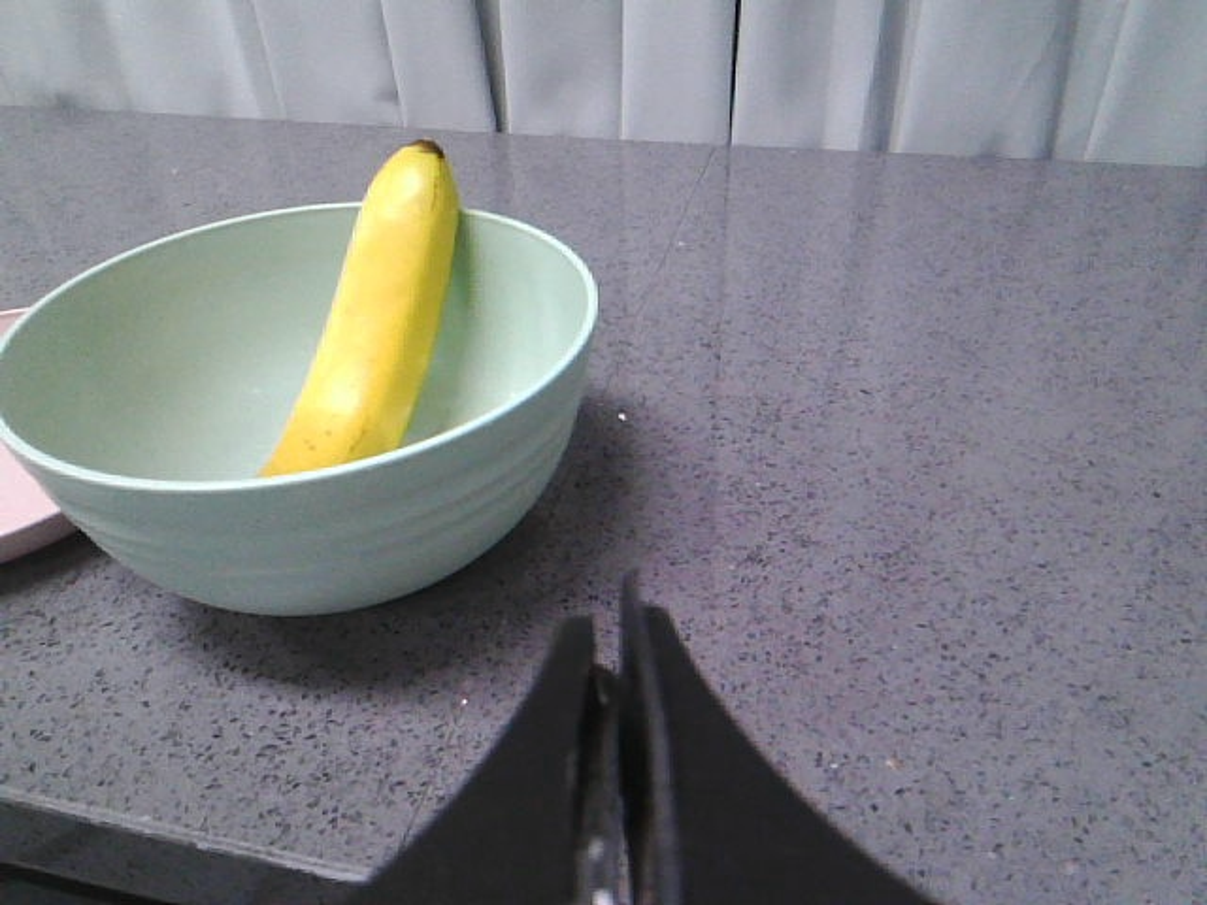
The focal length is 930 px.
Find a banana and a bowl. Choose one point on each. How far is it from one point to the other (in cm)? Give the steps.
Banana: at (353, 406), depth: about 34.8 cm
Bowl: at (153, 376), depth: about 36.7 cm
Gap in the image plane: about 8.3 cm
Depth gap = 36.7 - 34.8 = 1.9 cm
Total distance = sqrt(gap in the image plane^2 + depth gap^2) = sqrt(8.3^2 + 1.9^2) = 8.5 cm
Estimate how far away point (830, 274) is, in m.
0.553
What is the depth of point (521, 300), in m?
0.385
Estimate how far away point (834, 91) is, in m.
0.714
